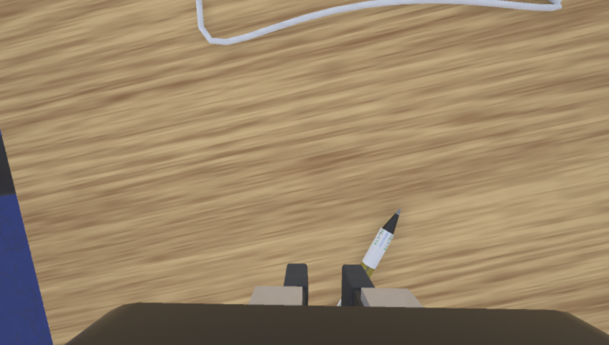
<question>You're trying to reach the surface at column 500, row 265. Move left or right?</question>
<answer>right</answer>
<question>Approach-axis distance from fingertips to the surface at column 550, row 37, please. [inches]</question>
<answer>3.6</answer>
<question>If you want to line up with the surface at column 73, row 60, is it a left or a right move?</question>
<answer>left</answer>
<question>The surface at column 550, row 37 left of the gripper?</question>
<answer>No</answer>
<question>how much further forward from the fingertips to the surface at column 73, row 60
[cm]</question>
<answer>10.6</answer>
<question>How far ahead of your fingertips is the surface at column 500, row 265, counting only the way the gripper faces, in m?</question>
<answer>0.096</answer>
